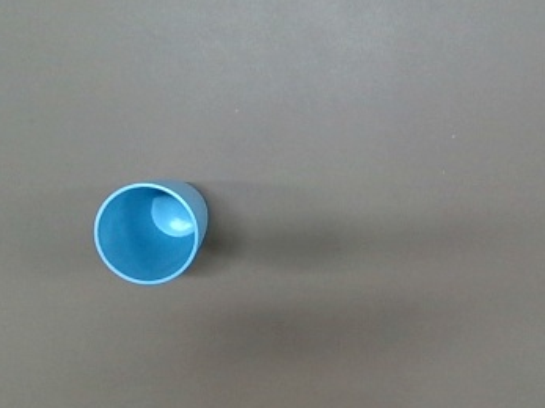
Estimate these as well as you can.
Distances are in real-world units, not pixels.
Pixel (21, 200) lies at a distance from pixel (501, 350) of about four hundred sixty-six millimetres.
From the viewpoint of this photo, pixel (231, 10) is five hundred twenty-four millimetres away.
The scene depth at pixel (181, 292) is five hundred seventy-three millimetres.
The z-distance from the camera to pixel (115, 11) is five hundred thirty-two millimetres.
From the viewpoint of this photo, pixel (93, 404) is six hundred millimetres away.
The 3D distance between pixel (93, 404) and pixel (181, 292) comes to one hundred forty-five millimetres.
